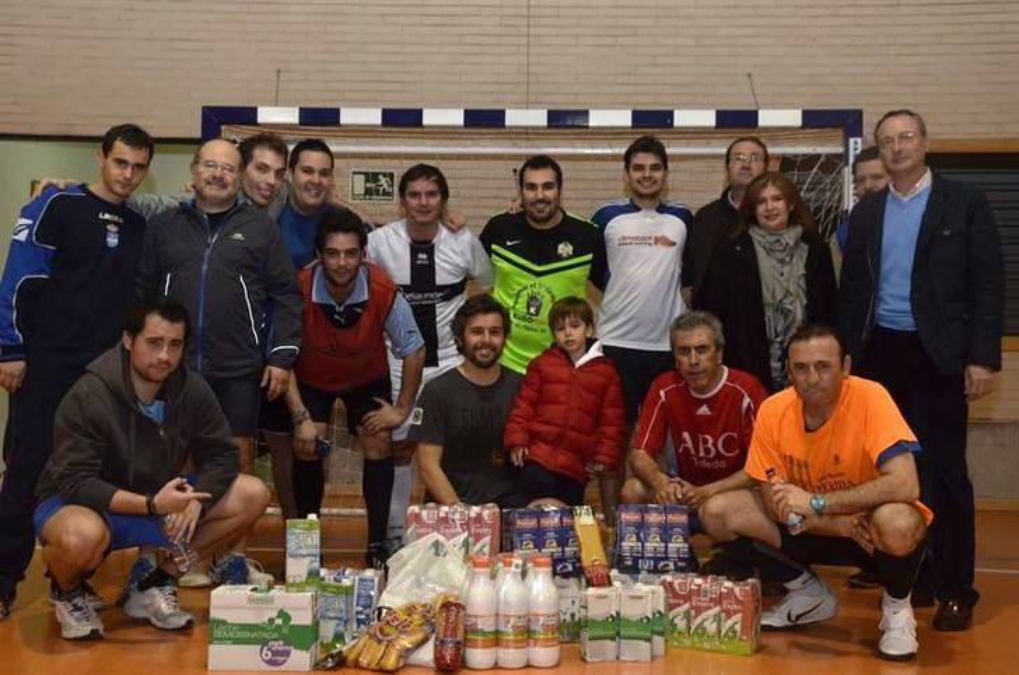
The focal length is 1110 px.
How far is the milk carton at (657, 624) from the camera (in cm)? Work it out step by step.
Opposite edges: (657, 582), (659, 657)
Real size ≈ 30.6 cm
Size in pixels = √((659 - 657)² + (657 - 582)²) = 75 px
Depth = focal length · real size / size in pixels = 1110 · 30.6 / 75 = 452.9 cm
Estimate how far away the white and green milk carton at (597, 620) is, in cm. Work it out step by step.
Opposite edges: (599, 587), (599, 662)
Real size ≈ 29.6 cm
Size in pixels = 662 - 587 = 75 px
Depth = focal length · real size / size in pixels = 1110 · 29.6 / 75 = 438.1 cm
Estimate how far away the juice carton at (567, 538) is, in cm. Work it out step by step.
Opposite edges: (561, 507), (569, 577)
Real size ≈ 31.8 cm
Size in pixels = √((569 - 561)² + (577 - 507)²) = 70 px
Depth = focal length · real size / size in pixels = 1110 · 31.8 / 70 = 504.3 cm
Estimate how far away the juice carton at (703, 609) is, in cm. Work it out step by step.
Opposite edges: (706, 576), (705, 650)
Real size ≈ 30.4 cm
Size in pixels = √((706 - 705)² + (650 - 576)²) = 74 px
Depth = focal length · real size / size in pixels = 1110 · 30.4 / 74 = 456.0 cm
